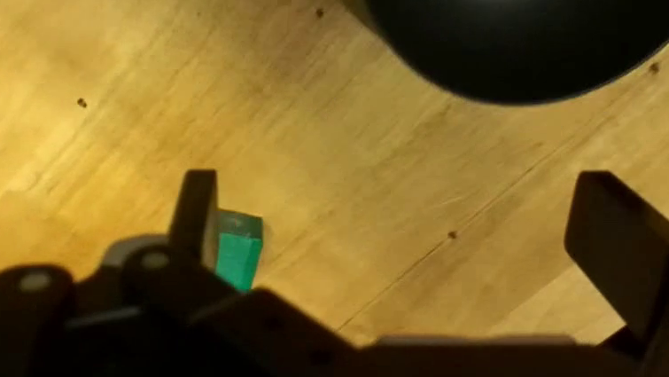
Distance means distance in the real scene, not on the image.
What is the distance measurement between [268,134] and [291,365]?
0.31 metres

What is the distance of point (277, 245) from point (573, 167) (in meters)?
0.19

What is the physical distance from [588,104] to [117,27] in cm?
28.1

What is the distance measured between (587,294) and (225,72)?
291 millimetres

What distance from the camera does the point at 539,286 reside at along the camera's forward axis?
457 mm

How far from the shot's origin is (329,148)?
15.59 inches

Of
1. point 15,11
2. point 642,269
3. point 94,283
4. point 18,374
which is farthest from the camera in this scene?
point 15,11

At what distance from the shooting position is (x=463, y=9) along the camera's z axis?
0.35m

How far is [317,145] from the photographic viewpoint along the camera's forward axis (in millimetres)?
394

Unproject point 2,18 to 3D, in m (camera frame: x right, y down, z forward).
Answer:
(-0.183, -0.094, 0.341)

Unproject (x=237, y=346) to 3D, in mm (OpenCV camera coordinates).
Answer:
(-13, 21, 86)

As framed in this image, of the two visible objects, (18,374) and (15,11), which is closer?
(18,374)

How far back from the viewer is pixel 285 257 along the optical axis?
1.394ft

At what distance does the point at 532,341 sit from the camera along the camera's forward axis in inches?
4.00

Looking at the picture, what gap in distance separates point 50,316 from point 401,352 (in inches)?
2.06

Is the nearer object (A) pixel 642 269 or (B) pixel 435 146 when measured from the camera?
(A) pixel 642 269

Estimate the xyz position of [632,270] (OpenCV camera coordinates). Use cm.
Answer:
(6.1, 1.7, 14.1)

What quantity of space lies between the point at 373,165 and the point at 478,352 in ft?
1.01

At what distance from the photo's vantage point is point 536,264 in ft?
1.47

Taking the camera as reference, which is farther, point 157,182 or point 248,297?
point 157,182

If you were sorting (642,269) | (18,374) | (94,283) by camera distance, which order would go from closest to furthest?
(18,374), (94,283), (642,269)

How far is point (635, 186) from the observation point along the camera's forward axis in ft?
1.42

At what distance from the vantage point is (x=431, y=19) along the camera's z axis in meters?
0.35
